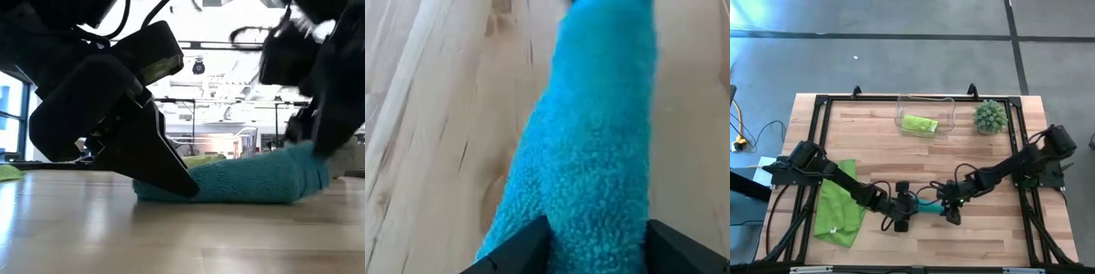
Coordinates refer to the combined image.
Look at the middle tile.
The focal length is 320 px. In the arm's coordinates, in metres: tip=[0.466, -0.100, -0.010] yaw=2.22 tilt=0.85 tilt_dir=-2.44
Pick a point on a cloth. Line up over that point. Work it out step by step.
Cloth: pixel (591, 186)
Spot straight below the gripper: (603, 234)
Error right in the picture ≈ -0.004 m
Error up in the picture ≈ 0.012 m
Picture right, in the arm's axes = (cos(yaw), sin(yaw)) = (cos(2.22), sin(2.22)) = (-0.605, 0.797)
Picture up, in the arm's axes = (-sin(yaw), cos(yaw)) = (-0.797, -0.605)
Move = error right × picture right + error up × picture up = -0.004 × (-0.605, 0.797) + 0.012 × (-0.797, -0.605) = (-0.007, -0.010) m
Goal = tip + move = (0.466, -0.100) + (-0.007, -0.010) = (0.459, -0.110) m
Distance to move = √((-0.007)² + (-0.010)²) = 0.012 m
Already lined up (within 0.02 m)? 0.012 < 0.02, so yes
